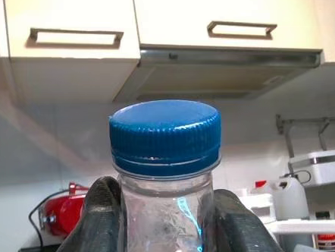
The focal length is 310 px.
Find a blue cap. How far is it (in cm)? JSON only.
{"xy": [164, 136], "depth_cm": 7.0}
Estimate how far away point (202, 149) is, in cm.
7.3
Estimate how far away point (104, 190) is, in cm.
9.1
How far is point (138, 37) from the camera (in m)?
0.696
